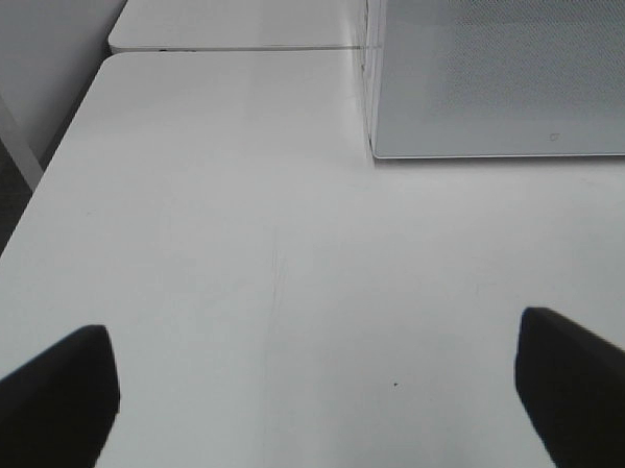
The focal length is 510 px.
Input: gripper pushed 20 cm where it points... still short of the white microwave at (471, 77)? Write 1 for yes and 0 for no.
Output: 1
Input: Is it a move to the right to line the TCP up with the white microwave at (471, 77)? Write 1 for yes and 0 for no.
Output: 1
